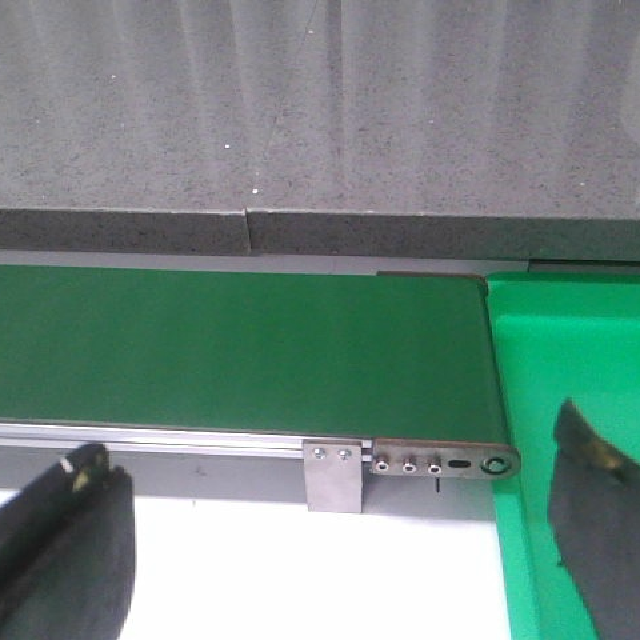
- Please say whether the green bin at (x=627, y=388) lies to the right of the robot's hand.
- Yes
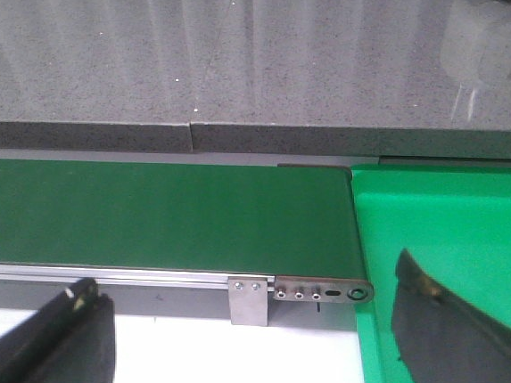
- Please say whether the belt lies to the right of the robot's hand.
- No
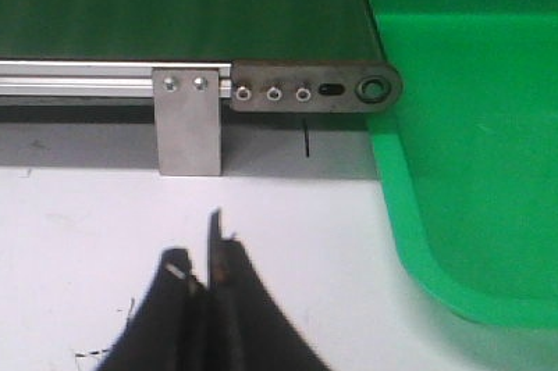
- Please say whether the green tray at (x=503, y=154) lies to the right of the robot's hand.
- Yes
